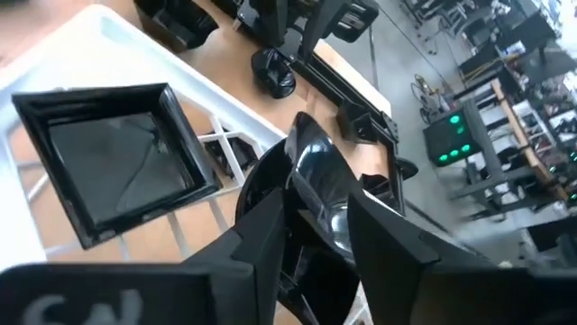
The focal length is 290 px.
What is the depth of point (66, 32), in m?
0.137
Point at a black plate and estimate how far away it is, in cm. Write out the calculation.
Position in the image: (114, 140)
Opposite edges: (48, 174), (181, 111)
Size in pixels = sqrt((181 - 48)^2 + (174 - 111)^2) = 147 px
True size ≈ 6.3 cm
Distance from the camera = focal length * true size / size in pixels = 290 * 6.3 / 147 = 12.4 cm
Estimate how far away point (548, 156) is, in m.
2.932
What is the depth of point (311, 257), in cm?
11.4
